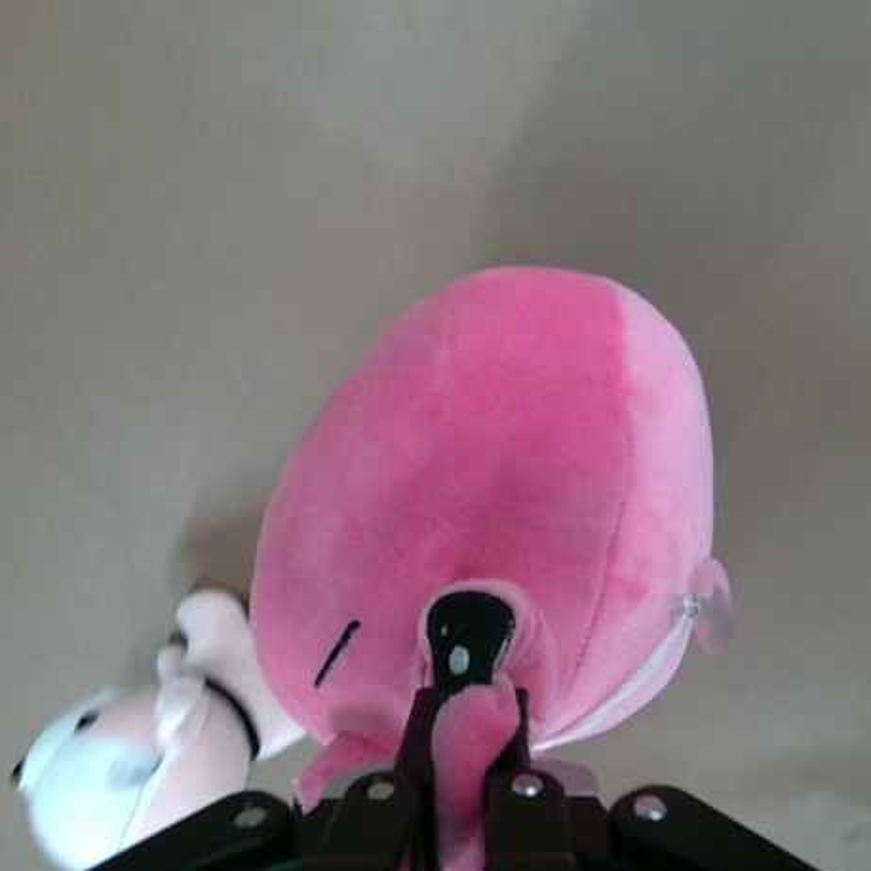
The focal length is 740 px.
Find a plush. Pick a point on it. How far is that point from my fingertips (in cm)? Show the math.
Where the fingertips would meet: at (471, 727), depth: about 16.4 cm
Plush: at (487, 527), depth: about 18.3 cm
Ahead = object depth - fingertip depth = 18.3 - 16.4 = 1.9 cm
Right of the fingertips: about 0.3 cm
Down from the fingertips: about -4.3 cm
Total distance = sqrt(ahead^2 + right^2 + down^2) = sqrt(1.9^2 + 0.3^2 + (-4.3)^2) = 4.7 cm
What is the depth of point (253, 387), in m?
0.448
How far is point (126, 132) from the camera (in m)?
0.381
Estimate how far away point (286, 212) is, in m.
0.403
